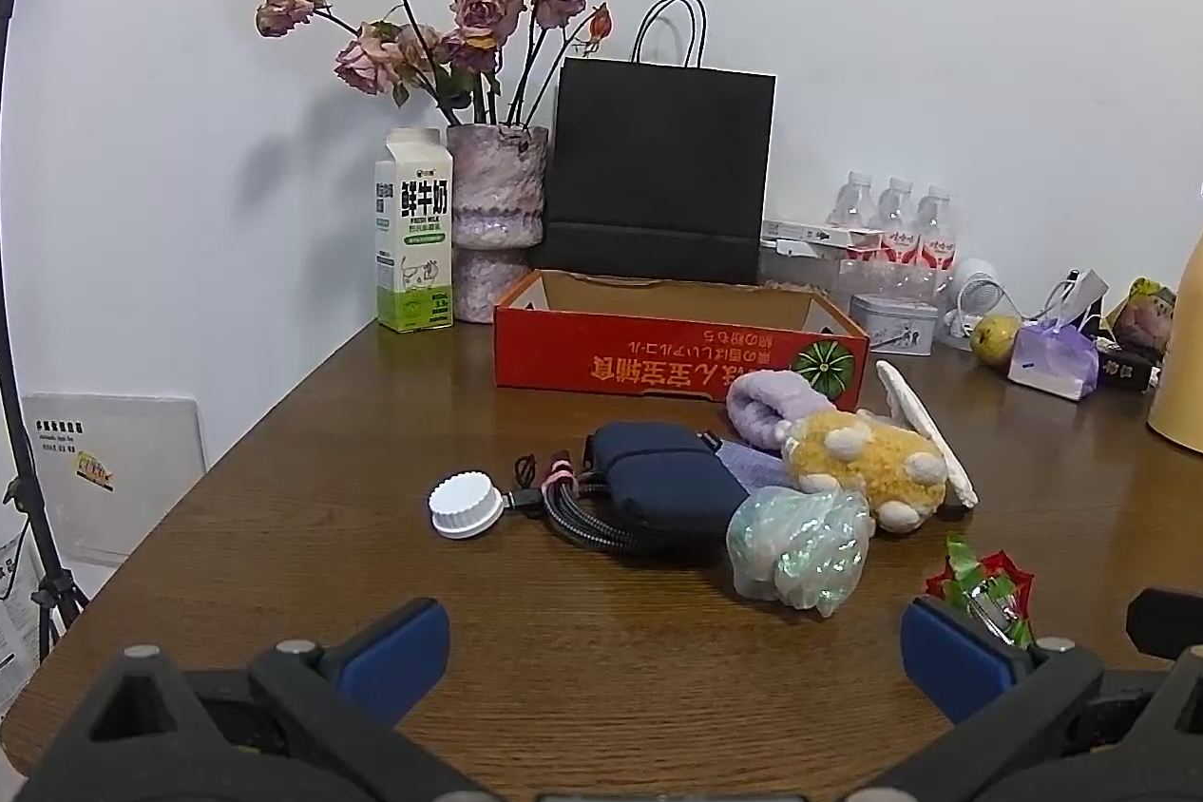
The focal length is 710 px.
[request] Is the white cap more than 8 centimetres in width? Answer yes or no.
[reply] no
[request] How distant is the white cap seen at x=466, y=504 from the dark blue pouch seen at x=666, y=480? No need to be exact.
[reply] Best guess: 11 centimetres.
[request] Say the depth of the white cap. No need to be exact.
[reply] The camera is 37 centimetres from the white cap.
